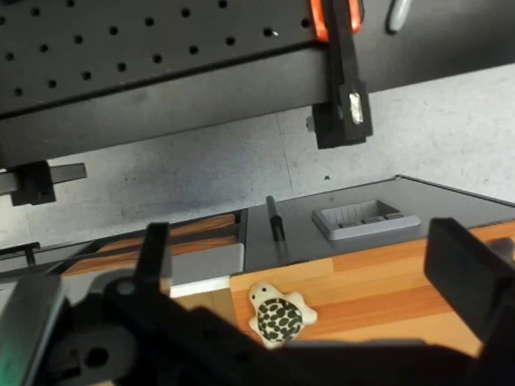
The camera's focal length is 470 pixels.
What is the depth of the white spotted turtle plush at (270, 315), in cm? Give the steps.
Real span ≈ 5.8 cm
Endpoints: (253, 329), (298, 293)
Apparent span = √((298 − 253)² + (329 − 293)²) = 58 px
Distance from the camera = focal length × real span ÷ apparent span = 470 × 5.8 ÷ 58 = 47.0 cm
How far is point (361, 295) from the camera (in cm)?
47.5
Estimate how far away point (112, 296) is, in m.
0.11
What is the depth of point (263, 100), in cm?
33.9
